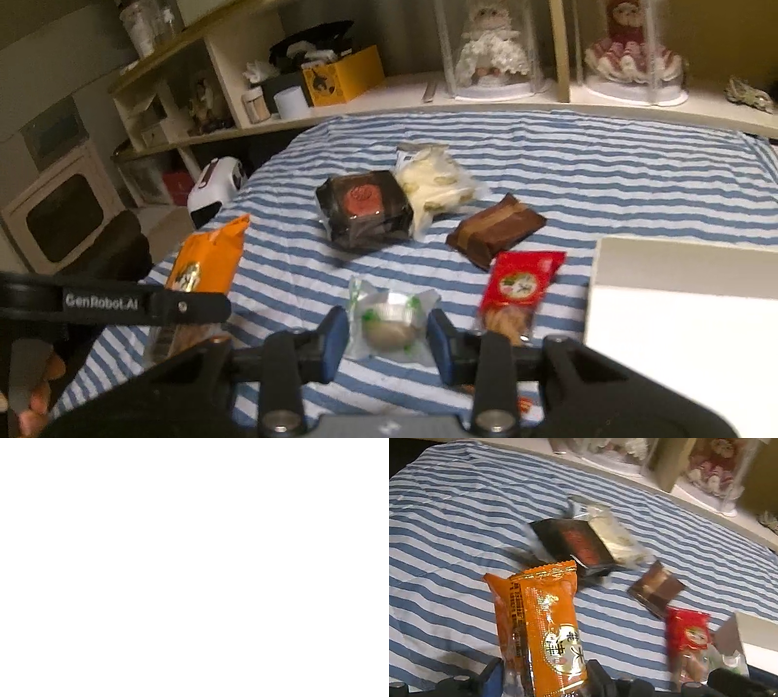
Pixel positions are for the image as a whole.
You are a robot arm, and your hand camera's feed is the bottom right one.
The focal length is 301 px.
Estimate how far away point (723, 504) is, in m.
0.552
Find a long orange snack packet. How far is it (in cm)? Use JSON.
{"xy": [546, 624], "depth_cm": 14.3}
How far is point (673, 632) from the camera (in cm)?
31.5
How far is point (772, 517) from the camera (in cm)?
60.1
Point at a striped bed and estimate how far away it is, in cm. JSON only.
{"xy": [406, 564], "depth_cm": 27.7}
